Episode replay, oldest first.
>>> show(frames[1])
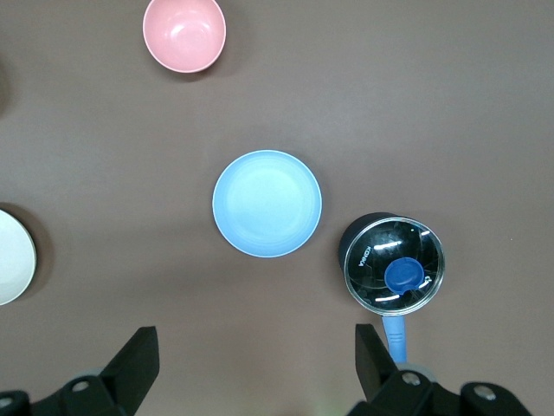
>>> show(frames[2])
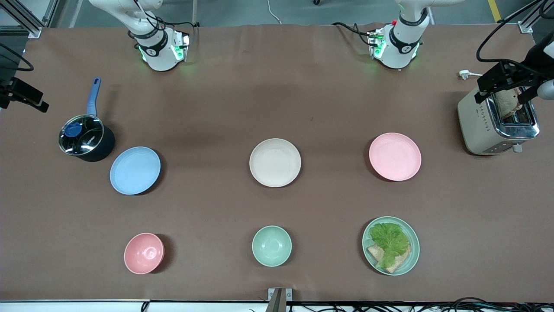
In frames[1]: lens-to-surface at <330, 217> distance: 25 in.
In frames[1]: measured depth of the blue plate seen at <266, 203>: 25 in.
